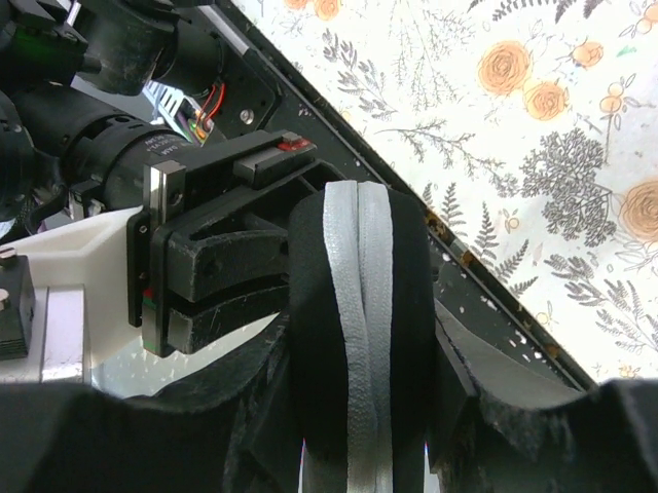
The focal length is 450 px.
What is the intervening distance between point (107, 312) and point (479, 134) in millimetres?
280

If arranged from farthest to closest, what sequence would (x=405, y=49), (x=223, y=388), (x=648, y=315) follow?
1. (x=405, y=49)
2. (x=648, y=315)
3. (x=223, y=388)

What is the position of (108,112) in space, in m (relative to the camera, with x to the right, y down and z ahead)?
(-0.097, -0.059, 0.205)

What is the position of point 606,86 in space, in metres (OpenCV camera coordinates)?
(0.188, -0.109, 0.285)

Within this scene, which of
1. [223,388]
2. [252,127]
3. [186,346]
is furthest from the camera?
[252,127]

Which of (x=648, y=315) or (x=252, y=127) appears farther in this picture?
(x=252, y=127)

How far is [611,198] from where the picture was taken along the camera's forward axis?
0.937 feet

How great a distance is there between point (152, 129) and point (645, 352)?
321mm

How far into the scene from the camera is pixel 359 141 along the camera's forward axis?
1.278ft

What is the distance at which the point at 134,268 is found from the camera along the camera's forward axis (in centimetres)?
16.1

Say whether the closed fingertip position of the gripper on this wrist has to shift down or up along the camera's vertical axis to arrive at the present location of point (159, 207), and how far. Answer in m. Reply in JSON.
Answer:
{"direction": "up", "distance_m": 0.033}

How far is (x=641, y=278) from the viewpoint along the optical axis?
0.277m

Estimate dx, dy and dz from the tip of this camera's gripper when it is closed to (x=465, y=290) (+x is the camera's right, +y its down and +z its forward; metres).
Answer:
(0.095, 0.015, 0.195)

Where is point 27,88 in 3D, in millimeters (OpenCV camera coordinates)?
(-136, -71, 212)

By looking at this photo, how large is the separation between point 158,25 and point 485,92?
0.268 m

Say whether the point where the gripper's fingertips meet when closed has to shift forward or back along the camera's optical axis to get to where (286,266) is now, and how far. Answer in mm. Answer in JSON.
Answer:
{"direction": "forward", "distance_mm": 35}

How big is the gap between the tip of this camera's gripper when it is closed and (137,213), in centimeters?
8.4

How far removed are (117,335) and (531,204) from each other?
0.275 metres

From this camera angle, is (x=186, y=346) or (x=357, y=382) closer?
(x=357, y=382)

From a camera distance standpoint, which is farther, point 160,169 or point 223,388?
point 160,169

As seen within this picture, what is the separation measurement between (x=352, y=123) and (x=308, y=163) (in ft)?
0.621

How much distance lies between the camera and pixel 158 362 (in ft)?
1.771

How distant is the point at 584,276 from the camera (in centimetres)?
29.6

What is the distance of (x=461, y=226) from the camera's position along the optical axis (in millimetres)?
341

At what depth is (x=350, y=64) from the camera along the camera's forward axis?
15.43 inches

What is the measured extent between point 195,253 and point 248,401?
87 millimetres

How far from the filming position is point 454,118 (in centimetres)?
34.3
